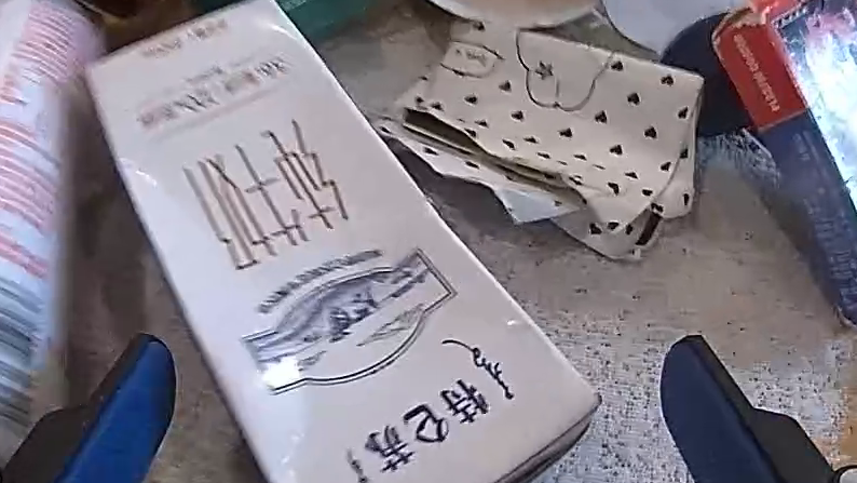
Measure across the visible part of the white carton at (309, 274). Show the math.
True size ≈ 5.2 cm
Endpoints: (195, 343), (430, 203)
Apparent size = sqrt((430 - 195)^2 + (343 - 203)^2) = 274 px
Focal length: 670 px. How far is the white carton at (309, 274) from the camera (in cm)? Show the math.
Distance from the camera = focal length * true size / apparent size = 670 * 5.2 / 274 = 12.7 cm
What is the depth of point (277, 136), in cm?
14.1
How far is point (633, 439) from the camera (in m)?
0.135
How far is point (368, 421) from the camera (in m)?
0.103
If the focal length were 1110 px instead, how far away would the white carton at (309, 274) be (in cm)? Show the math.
Distance from the camera = focal length * true size / apparent size = 1110 * 5.2 / 274 = 21.1 cm
